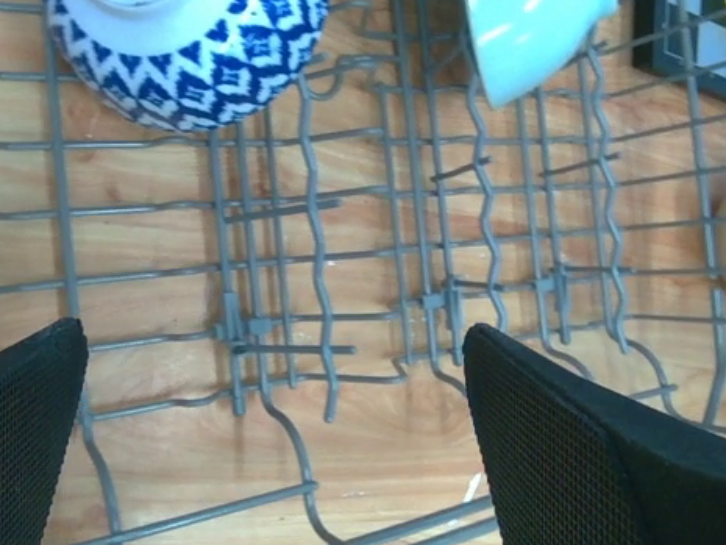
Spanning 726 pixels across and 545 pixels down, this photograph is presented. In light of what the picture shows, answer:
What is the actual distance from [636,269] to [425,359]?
0.186 m

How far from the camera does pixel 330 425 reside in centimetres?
34.8

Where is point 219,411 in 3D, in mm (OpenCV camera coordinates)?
(-68, 65, 314)

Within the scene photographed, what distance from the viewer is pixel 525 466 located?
117 millimetres

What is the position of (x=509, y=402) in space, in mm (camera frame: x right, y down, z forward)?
(25, 23, 123)

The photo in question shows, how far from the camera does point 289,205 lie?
33.5 centimetres

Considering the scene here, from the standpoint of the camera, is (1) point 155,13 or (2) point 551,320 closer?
(1) point 155,13

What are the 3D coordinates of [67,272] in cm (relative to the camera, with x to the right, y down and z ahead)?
(-12.4, 0.0, 27.0)

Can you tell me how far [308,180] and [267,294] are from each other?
0.202 ft

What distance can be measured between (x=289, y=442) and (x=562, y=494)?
0.247m

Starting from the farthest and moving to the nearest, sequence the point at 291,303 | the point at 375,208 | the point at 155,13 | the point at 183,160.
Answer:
the point at 375,208
the point at 291,303
the point at 183,160
the point at 155,13

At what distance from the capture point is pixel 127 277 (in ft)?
0.938

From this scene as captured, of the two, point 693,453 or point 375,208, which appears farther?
point 375,208

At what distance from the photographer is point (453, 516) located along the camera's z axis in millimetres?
389

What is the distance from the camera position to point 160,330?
29.8 cm

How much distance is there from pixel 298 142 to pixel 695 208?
0.334m

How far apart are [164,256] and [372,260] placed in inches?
4.51

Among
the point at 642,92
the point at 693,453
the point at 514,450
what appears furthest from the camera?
the point at 642,92

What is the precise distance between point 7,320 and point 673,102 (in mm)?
470

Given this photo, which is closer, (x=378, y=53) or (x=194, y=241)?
(x=194, y=241)

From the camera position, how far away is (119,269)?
287mm

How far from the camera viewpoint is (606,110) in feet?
1.556

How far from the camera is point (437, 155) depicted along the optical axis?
15.14 inches
